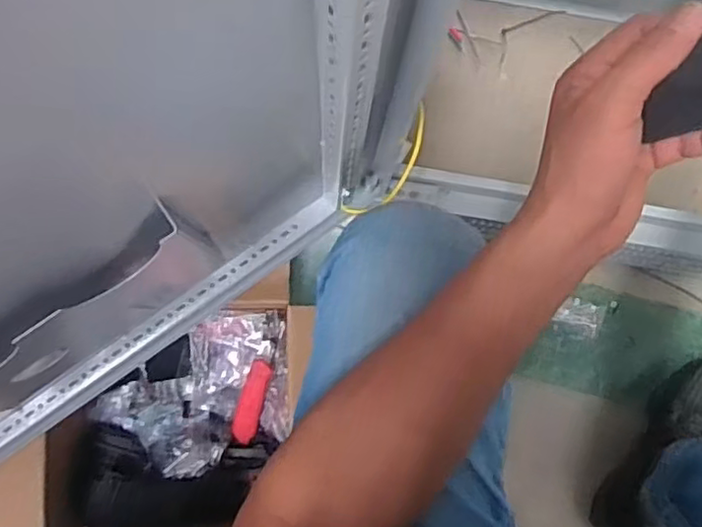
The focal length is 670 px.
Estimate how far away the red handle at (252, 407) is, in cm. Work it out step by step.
Endpoints: (263, 359), (239, 444)
Actual size ≈ 11.4 cm
Size in pixels = √((263 - 239)² + (444 - 359)²) = 88 px
Depth = focal length × actual size / size in pixels = 670 × 11.4 / 88 = 86.8 cm
